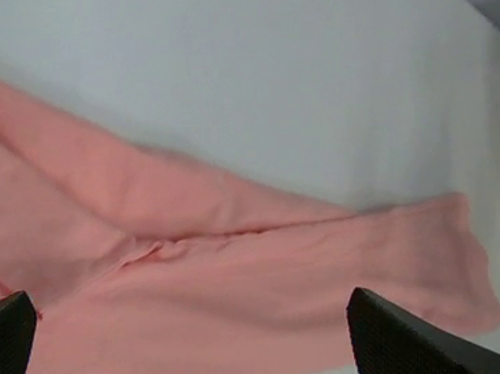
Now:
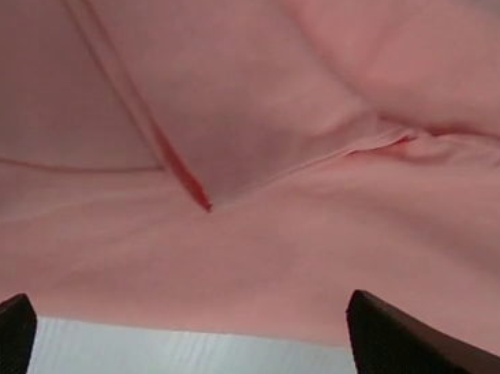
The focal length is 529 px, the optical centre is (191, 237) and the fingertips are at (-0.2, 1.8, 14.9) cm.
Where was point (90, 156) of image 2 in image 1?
out of view
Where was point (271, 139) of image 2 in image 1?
[70, 267]
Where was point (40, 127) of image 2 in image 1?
out of view
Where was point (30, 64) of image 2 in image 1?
out of view
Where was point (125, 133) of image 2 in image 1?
out of view
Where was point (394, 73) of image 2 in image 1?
[136, 210]
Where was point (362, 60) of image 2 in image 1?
[115, 207]
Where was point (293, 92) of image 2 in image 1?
[76, 235]
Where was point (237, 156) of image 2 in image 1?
[50, 282]
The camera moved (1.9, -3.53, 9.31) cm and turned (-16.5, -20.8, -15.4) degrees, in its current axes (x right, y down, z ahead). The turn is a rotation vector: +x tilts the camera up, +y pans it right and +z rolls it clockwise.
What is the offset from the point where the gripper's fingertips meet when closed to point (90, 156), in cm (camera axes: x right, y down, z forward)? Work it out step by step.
Match in image 1: out of view, so can't triangulate
Depth by eye ≈ 18.5 cm
Right of the camera = (x − centre x) × depth / focal length = (90 − 191) × 18.5 / 529 = -3.5 cm
Down from the camera = (y − centre y) × depth / focal length = (156 − 237) × 18.5 / 529 = -2.8 cm
From the fingertips = (right, down, depth) − fingertips = (-3.5, -2.8, 18.5) − (-0.2, 1.8, 14.9) = (-3.3, -4.6, 3.6) cm
Would the fingertips close on that exact spot? no
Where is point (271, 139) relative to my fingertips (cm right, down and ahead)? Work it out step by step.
Match in image 1: (70, 267)
Lens distortion: small
Without the rotation = (70, 267) rotated by (16.5, 20.8, 15.4) degrees = (280, 105)
Shift in y = 105 − 139 = -34 px
Pixels from centre = 105 − 237 = -132 px
Depth = (focal length × move down − pixels from centre × move ahead) / shift = (529 × (-3.53) − (-132) × 9.31) / (-34) = (-1867.37 − (-1228.92)) / (-34) = -638.45 / (-34) = 18.8 cm
Right of the camera = (x − centre x) × depth / focal length = (271 − 191) × 18.8 / 529 = 2.8 cm
Down from the camera = (y − centre y) × depth / focal length = (139 − 237) × 18.8 / 529 = -3.5 cm
From the fingertips = (right, down, depth) − fingertips = (2.8, -3.5, 18.8) − (-0.2, 1.8, 14.9) = (3.0, -5.3, 3.9) cm
Would the fingertips close on that exact spot? no
